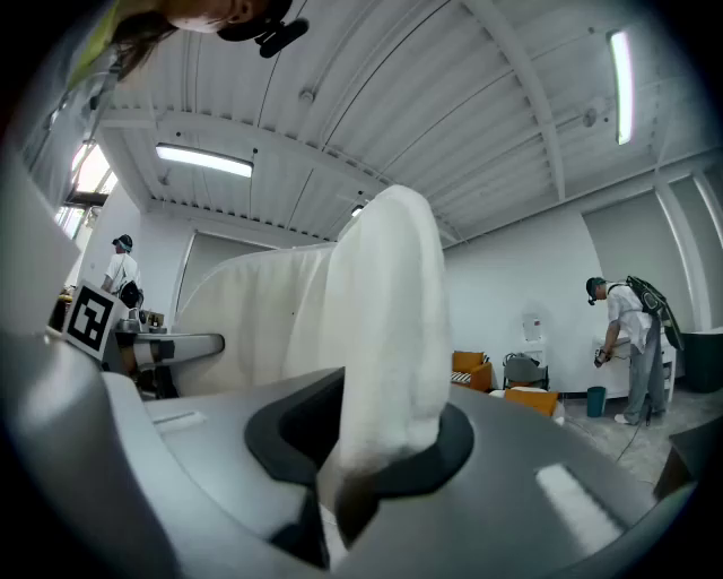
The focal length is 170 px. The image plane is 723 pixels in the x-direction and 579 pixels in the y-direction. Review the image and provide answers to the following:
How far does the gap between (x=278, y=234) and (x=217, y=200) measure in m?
1.278

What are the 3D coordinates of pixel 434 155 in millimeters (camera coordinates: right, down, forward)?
(766, -1440, 1564)

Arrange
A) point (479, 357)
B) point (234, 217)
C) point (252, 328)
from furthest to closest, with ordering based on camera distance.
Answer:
point (234, 217) > point (479, 357) > point (252, 328)

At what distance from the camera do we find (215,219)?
2450mm

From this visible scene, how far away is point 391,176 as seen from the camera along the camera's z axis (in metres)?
1.939

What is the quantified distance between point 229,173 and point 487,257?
4.196 m

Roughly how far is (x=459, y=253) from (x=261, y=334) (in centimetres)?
363.2

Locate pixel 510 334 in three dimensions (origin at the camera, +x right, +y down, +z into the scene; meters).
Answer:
(2.230, 0.756, 2.133)

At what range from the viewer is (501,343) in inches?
87.50

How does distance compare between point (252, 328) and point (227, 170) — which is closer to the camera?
point (252, 328)

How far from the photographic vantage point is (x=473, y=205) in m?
2.281

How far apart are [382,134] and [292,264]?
1.916m

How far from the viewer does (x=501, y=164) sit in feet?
4.856

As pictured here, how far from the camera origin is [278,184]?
2.028 meters

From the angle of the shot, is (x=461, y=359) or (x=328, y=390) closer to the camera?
(x=328, y=390)

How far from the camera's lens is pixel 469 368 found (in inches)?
91.25

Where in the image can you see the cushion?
(384, 318)

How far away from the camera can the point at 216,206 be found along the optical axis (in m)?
2.282
